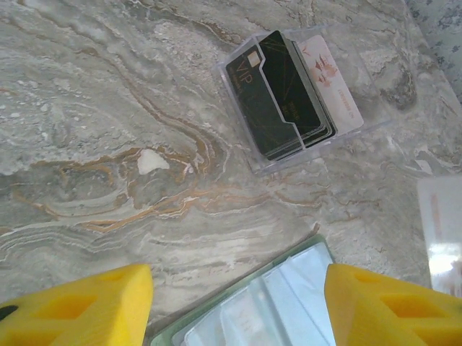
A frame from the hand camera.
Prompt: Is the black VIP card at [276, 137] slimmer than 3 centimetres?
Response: no

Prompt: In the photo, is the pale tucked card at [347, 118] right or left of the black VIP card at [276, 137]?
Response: right

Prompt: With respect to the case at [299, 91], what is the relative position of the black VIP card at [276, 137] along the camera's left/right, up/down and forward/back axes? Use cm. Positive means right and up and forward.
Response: -1.5, -3.3, 1.2

